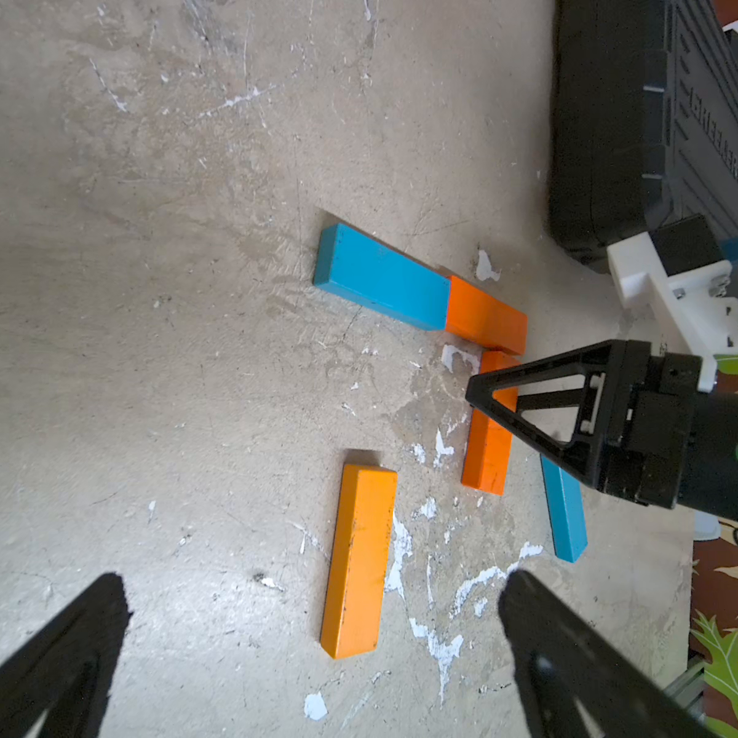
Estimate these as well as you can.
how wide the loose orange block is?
32 millimeters
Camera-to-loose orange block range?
212 millimeters
